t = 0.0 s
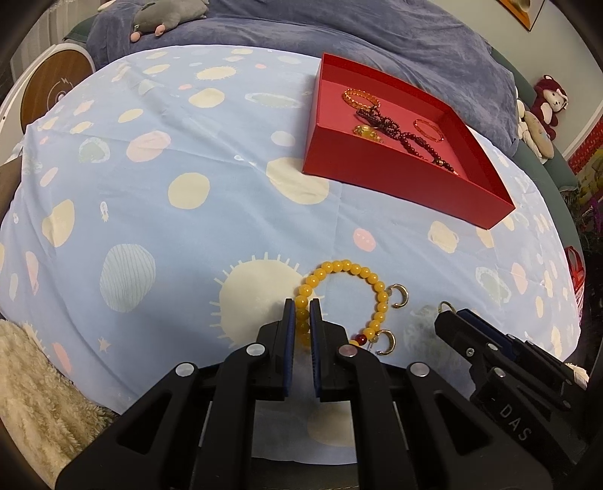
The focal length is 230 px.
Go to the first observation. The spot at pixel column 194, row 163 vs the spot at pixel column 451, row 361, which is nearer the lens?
The spot at pixel column 451, row 361
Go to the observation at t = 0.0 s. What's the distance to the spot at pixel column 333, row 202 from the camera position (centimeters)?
Roughly 17.9cm
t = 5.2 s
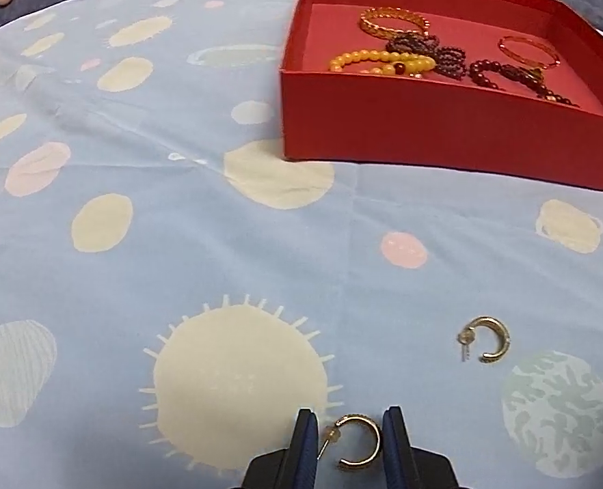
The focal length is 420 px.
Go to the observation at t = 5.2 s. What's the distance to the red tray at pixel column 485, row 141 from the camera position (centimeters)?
Roughly 18.2cm
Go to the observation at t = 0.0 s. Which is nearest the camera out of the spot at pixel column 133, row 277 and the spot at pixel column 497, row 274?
The spot at pixel column 133, row 277
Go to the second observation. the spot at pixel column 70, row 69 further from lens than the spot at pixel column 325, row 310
Yep
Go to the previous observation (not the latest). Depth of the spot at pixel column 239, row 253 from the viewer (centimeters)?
Roughly 14.3cm
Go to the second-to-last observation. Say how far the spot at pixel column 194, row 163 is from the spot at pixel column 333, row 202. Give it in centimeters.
Roughly 11.9cm
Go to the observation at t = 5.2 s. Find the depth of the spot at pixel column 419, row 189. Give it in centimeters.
Roughly 19.0cm
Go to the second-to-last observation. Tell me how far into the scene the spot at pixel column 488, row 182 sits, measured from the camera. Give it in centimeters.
Roughly 22.2cm
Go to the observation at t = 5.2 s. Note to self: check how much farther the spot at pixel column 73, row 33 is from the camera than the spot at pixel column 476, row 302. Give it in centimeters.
Roughly 20.6cm
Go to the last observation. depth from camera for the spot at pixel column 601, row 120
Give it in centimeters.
Roughly 15.9cm
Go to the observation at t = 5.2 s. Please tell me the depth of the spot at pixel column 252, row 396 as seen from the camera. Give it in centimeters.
Roughly 13.1cm
